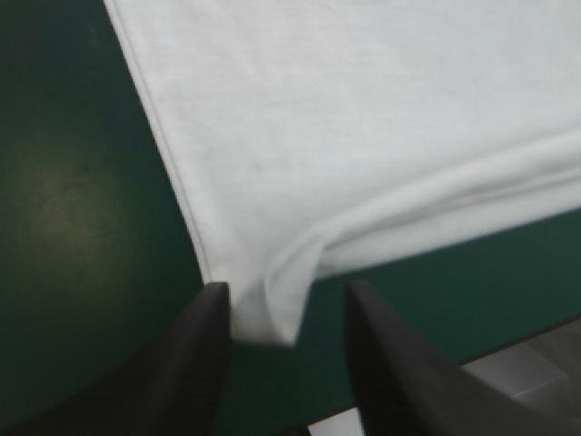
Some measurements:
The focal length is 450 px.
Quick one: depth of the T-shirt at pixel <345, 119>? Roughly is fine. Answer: Depth: 160 mm.
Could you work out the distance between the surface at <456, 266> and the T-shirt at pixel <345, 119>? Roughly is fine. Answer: Roughly 71 mm in a straight line.
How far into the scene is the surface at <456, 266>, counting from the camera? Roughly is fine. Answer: Roughly 172 mm.
